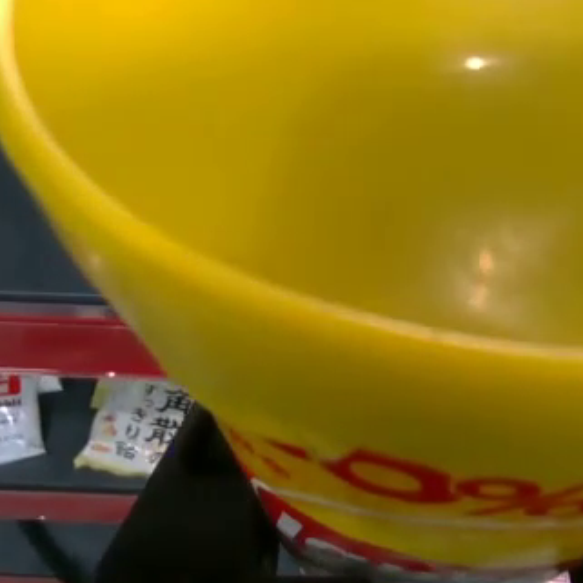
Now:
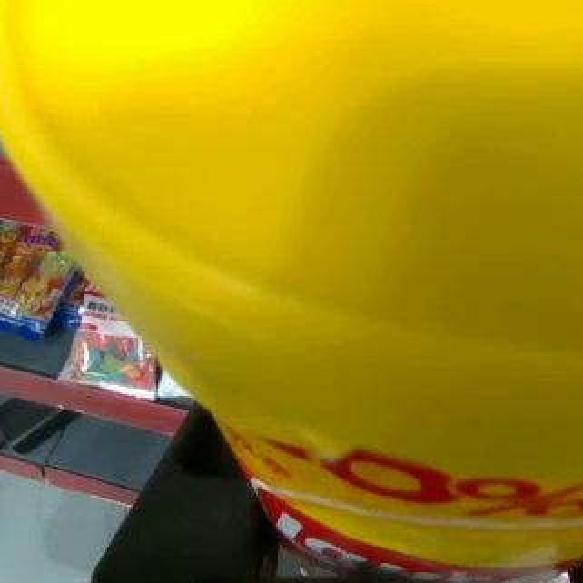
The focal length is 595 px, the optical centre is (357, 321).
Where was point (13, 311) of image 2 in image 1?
out of view
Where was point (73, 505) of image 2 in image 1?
out of view
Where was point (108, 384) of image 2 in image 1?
out of view
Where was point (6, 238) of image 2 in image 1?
out of view
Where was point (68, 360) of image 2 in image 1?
out of view
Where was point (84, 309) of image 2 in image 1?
out of view
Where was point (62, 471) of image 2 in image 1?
out of view
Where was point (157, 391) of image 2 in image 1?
out of view
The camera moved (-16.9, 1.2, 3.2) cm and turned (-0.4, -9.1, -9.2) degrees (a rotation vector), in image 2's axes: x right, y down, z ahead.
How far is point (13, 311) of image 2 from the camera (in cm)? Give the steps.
In image 1: out of view, so can't triangulate
Depth ≈ 75.9 cm
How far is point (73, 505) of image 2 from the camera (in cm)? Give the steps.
In image 1: out of view, so can't triangulate
Depth ≈ 116.2 cm
